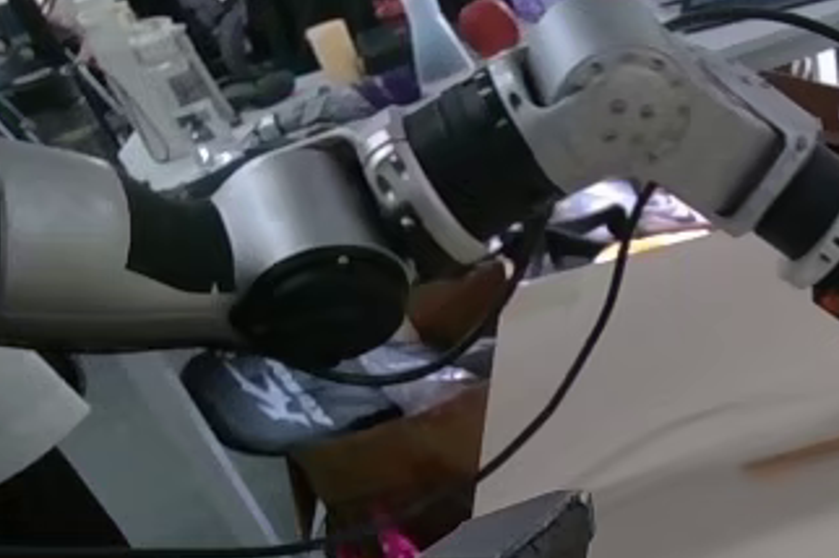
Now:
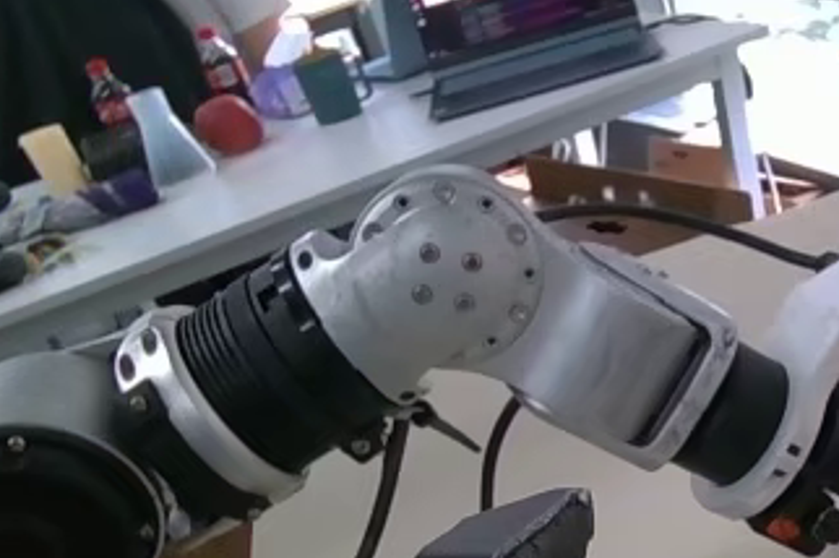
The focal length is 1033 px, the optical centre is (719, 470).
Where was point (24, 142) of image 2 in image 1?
[310, 34]
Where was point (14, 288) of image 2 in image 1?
hidden
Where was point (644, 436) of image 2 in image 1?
moved
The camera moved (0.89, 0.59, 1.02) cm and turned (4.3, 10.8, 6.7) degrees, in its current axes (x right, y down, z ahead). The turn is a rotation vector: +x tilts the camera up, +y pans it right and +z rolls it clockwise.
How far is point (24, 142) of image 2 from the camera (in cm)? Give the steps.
In image 1: (310, 34)
Lens distortion: too large to triangulate
Estimated depth ≈ 131.7 cm
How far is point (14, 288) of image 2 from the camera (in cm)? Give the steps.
In image 1: hidden, so can't triangulate
Estimated depth ≈ 111.7 cm
